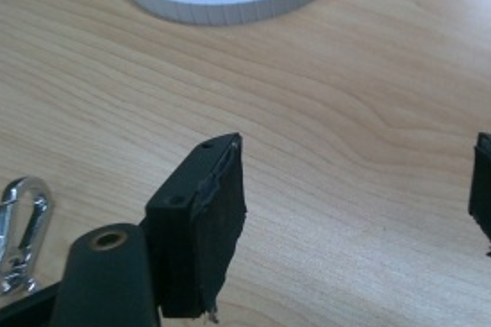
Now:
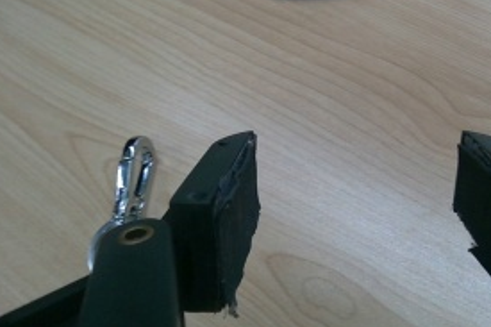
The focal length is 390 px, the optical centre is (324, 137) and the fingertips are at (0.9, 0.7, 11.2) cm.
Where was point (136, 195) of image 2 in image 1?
[21, 245]
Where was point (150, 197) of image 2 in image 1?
[41, 246]
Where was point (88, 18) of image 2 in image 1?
out of view
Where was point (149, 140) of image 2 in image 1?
[42, 181]
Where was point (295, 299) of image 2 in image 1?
out of view
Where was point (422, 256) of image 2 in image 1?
[355, 284]
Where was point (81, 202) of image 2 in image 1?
out of view
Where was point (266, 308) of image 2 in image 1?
out of view
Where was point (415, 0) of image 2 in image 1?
[341, 19]
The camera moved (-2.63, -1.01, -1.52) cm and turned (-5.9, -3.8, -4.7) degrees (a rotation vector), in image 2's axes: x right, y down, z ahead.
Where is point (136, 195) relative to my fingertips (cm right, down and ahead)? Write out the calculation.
In image 1: (21, 245)
Lens distortion: small
With the camera's turn undone = (21, 245) rotated by (5.9, 3.8, 4.7) degrees = (60, 177)
Shift in x = 60 - 136 = -76 px
Pixels from centre = 60 - 324 = -264 px
Depth = (focal length * move right - pixels from centre * move ahead) / shift = (390 * (-2.63) - (-264) * (-1.52)) / (-76) = (-1025.7 - 401.28) / (-76) = -1426.98 / (-76) = 18.8 cm
Right of the camera = (x - centre x) * depth / focal length = (136 - 324) * 18.8 / 390 = -9.1 cm
Down from the camera = (y - centre y) * depth / focal length = (195 - 137) * 18.8 / 390 = 2.8 cm
From the fingertips = (right, down, depth) - fingertips = (-9.1, 2.8, 18.8) - (0.9, 0.7, 11.2) = (-10.0, 2.1, 7.6) cm
Between the fingers? no
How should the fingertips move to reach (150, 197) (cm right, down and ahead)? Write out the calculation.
In image 1: (41, 246)
Lens distortion: small
With the camera's turn undone = (41, 246) rotated by (5.9, 3.8, 4.7) degrees = (78, 179)
Shift in x = 78 - 150 = -72 px
Pixels from centre = 78 - 324 = -246 px
Depth = (focal length * move right - pixels from centre * move ahead) / shift = (390 * (-2.63) - (-246) * (-1.52)) / (-72) = (-1025.7 - 373.92) / (-72) = -1399.62 / (-72) = 19.4 cm
Right of the camera = (x - centre x) * depth / focal length = (150 - 324) * 19.4 / 390 = -8.7 cm
Down from the camera = (y - centre y) * depth / focal length = (197 - 137) * 19.4 / 390 = 3.0 cm
From the fingertips = (right, down, depth) - fingertips = (-8.7, 3.0, 19.4) - (0.9, 0.7, 11.2) = (-9.6, 2.3, 8.2) cm
Between the fingers? no
